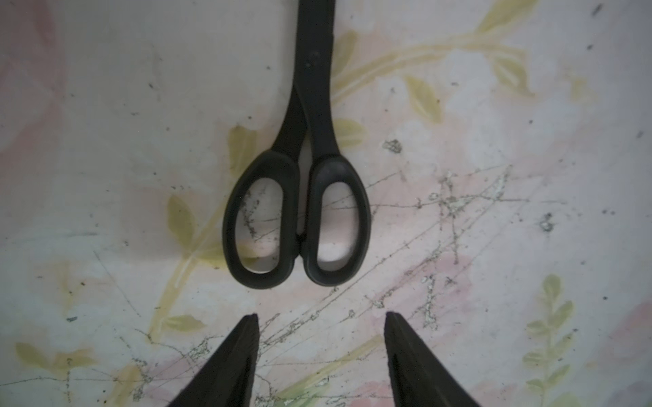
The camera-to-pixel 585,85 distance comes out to 11.2 cm.
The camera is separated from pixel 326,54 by 8.9 cm.
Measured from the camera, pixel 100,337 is 12.5 cm away.
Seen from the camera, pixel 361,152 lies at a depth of 10.9 cm.
